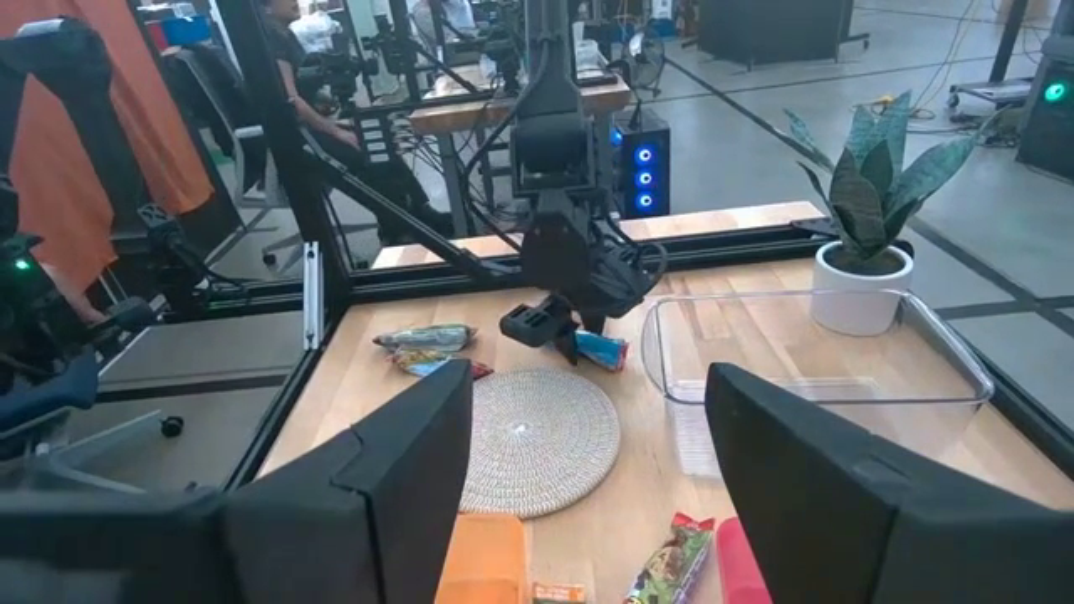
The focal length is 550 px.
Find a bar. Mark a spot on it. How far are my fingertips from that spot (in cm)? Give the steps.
Where the fingertips would meet: at (588, 393), depth: about 10.9 cm
Bar: at (599, 349), depth: about 59.5 cm
Forward = object depth - fingertip depth = 59.5 - 10.9 = 48.6 cm
Right of the fingertips: about 6.0 cm
Down from the fingertips: about 3.5 cm
Total distance = sqrt(forward^2 + right^2 + down^2) = sqrt(48.6^2 + 6.0^2 + 3.5^2) = 49.1 cm
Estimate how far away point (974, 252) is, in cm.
204.4
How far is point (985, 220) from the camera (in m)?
2.241
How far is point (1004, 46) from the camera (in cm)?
343.0
